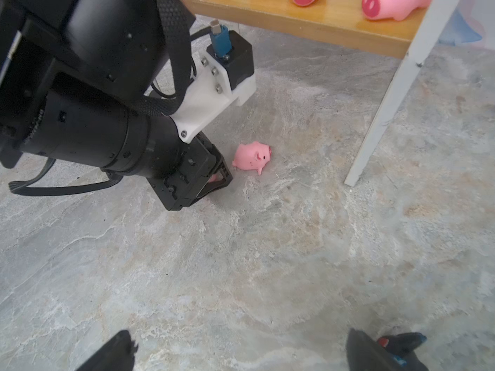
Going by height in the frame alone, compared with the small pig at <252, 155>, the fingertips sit lower.
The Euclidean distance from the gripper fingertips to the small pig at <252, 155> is 0.227 meters.
